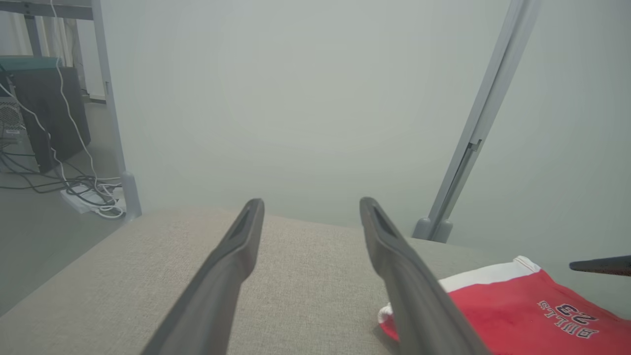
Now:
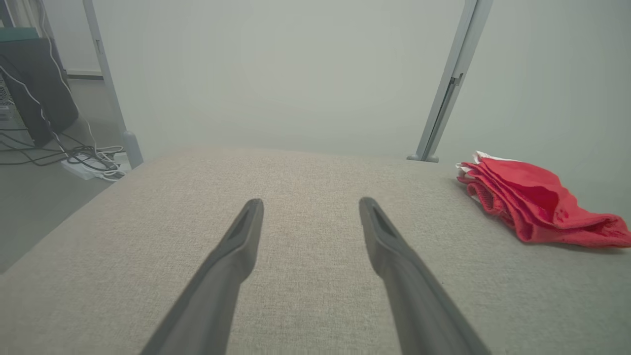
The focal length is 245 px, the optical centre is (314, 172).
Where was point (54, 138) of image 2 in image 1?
[58, 165]
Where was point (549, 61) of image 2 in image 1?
[575, 130]
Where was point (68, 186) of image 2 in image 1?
[61, 219]
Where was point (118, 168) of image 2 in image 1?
[116, 204]
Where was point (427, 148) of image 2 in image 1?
[441, 213]
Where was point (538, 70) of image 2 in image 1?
[563, 139]
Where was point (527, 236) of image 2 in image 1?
out of view
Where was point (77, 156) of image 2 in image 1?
[76, 186]
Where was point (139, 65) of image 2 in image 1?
[145, 109]
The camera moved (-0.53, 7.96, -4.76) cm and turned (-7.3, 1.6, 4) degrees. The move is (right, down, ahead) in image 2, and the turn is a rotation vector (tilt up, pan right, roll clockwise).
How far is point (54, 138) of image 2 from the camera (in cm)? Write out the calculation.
In image 1: (58, 165)
Lens distortion: too large to triangulate
Estimated depth ~ 108.2 cm
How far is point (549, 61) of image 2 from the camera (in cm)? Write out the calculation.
In image 1: (575, 130)
Lens distortion: too large to triangulate
Estimated depth ~ 65.5 cm
